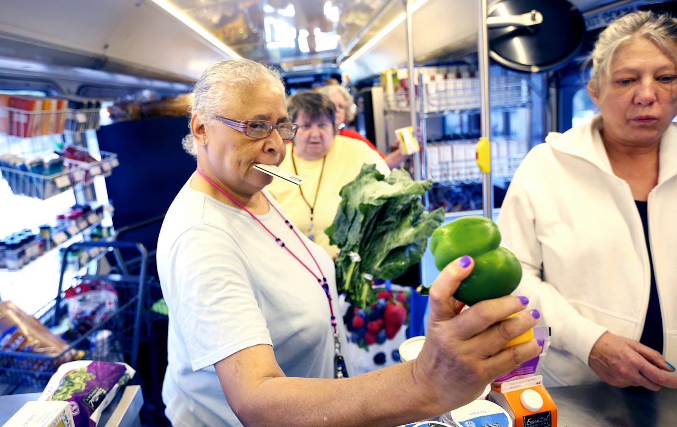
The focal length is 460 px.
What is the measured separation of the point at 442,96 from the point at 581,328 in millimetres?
2380

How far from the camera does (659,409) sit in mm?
1269

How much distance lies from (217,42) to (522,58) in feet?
8.64

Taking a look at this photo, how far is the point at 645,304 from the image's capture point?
1463 mm

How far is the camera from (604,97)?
1593mm

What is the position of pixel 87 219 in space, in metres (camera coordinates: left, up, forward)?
(1.78, -0.04, 3.25)

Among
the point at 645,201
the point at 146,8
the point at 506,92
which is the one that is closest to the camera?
the point at 645,201

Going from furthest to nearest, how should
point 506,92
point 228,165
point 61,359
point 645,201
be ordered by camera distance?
1. point 506,92
2. point 61,359
3. point 645,201
4. point 228,165

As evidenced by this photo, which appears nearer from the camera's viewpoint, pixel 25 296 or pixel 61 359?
pixel 61 359

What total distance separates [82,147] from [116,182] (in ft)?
1.70

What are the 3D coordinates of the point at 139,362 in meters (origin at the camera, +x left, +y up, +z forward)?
(1.46, -1.09, 3.36)

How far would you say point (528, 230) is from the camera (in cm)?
166

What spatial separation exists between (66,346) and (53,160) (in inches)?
45.7

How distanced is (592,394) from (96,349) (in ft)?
8.66

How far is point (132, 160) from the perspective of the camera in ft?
13.1

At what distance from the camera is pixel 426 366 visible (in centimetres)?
75

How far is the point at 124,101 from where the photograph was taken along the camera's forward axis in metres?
4.04

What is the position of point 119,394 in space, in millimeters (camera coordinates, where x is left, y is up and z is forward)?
(685, -567, 1429)

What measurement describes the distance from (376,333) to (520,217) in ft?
3.70

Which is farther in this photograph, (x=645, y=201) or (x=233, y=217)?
(x=645, y=201)

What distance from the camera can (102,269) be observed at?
12.2 feet

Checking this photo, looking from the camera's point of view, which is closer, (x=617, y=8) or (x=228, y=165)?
(x=228, y=165)

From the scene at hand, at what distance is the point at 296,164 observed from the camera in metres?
2.89
